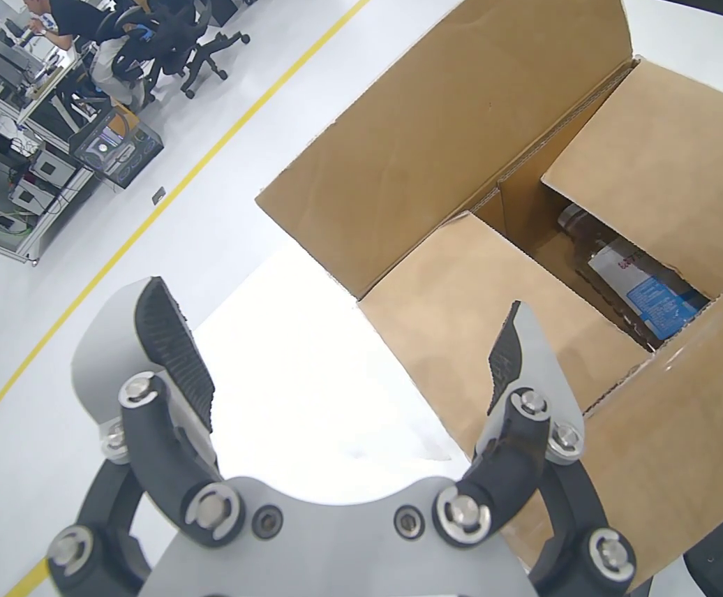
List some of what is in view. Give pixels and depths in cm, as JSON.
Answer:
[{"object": "blue-and-white label", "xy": [641, 286], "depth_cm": 28.3}]

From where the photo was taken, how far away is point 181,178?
6.590 ft

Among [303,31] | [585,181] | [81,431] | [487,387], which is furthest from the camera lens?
[303,31]

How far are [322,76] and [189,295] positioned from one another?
54.67 inches

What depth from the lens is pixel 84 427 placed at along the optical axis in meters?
1.564

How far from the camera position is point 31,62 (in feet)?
6.957

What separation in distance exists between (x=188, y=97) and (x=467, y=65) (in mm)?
2946

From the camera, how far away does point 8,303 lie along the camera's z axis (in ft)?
8.299

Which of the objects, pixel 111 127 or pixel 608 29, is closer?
pixel 608 29

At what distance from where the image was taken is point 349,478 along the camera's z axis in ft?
1.307

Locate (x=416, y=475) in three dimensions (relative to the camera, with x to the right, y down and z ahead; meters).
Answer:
(0.060, 0.194, 0.372)

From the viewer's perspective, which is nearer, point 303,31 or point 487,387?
point 487,387

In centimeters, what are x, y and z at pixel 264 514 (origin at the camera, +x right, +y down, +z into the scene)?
(-1.8, 4.0, 6.1)

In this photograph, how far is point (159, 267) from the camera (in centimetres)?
176.8

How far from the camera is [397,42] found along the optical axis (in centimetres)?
162.2

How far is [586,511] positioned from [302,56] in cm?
245.1

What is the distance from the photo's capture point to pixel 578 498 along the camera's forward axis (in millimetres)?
78

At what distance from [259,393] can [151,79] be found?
11.159ft
